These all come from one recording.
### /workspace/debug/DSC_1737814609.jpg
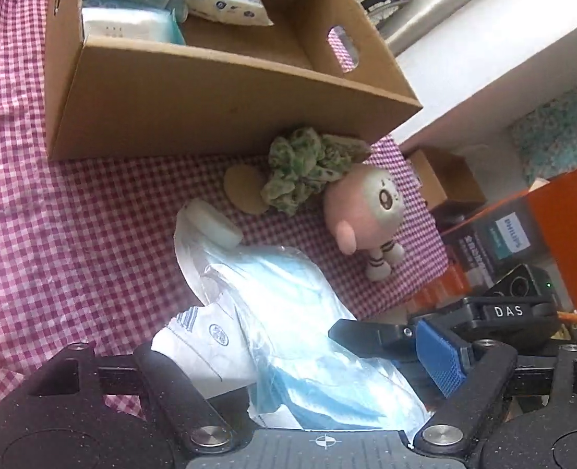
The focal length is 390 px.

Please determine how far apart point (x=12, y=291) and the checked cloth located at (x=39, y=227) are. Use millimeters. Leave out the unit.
48
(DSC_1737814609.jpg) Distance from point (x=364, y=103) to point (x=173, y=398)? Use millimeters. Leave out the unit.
325
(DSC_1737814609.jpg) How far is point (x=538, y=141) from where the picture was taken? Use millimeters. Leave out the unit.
1285
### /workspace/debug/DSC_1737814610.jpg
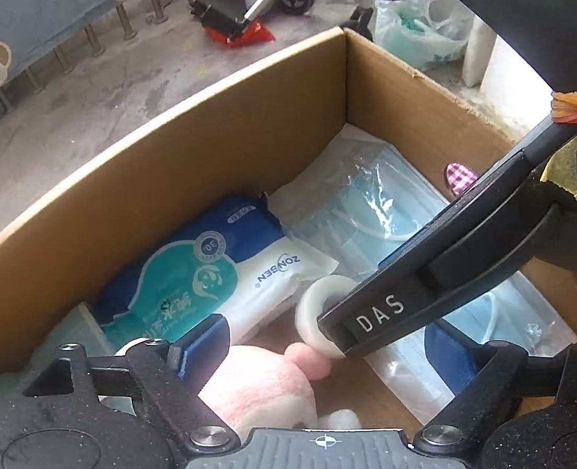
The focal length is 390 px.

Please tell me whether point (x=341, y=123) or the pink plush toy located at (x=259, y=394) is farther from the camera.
point (x=341, y=123)
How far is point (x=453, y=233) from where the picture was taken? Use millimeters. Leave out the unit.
86
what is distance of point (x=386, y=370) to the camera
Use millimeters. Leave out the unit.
215
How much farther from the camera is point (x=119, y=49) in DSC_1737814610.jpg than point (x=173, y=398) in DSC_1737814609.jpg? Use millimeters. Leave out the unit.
1196
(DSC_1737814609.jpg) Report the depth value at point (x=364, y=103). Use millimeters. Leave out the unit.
342
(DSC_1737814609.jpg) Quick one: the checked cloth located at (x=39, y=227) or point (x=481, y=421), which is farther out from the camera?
checked cloth located at (x=39, y=227)
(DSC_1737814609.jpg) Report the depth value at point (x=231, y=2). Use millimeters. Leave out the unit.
375
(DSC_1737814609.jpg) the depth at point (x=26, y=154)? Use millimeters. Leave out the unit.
228
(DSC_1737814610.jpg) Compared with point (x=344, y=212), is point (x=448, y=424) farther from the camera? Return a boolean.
false
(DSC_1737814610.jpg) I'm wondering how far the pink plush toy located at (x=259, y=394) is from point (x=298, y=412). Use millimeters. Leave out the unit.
21
